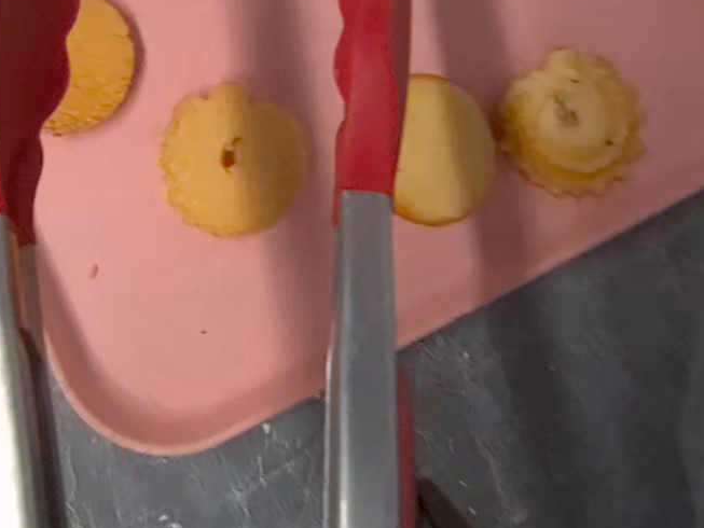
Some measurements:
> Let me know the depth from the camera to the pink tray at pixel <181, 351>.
Roughly 21.1 centimeters
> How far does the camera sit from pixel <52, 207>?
Roughly 19.7 centimeters
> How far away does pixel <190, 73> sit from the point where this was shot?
Roughly 20.3 centimeters
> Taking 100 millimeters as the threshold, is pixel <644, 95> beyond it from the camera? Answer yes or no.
Yes
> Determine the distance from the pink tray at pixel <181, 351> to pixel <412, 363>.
Roughly 6.9 centimeters
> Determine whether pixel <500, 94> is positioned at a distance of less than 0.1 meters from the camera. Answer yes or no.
No
